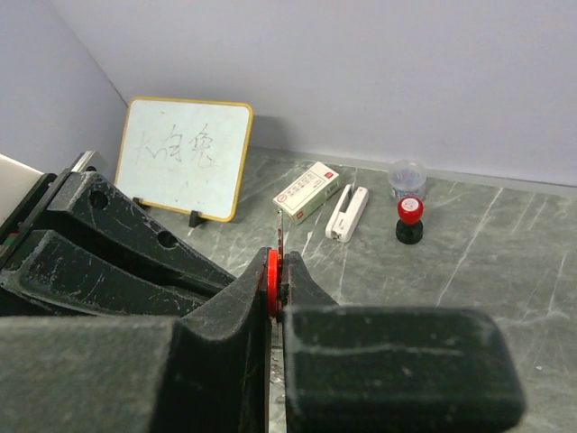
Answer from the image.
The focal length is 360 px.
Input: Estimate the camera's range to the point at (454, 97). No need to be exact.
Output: It's 52 cm away.
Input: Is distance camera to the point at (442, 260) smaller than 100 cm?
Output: Yes.
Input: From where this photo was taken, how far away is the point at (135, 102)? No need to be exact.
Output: Estimated at 72 cm.
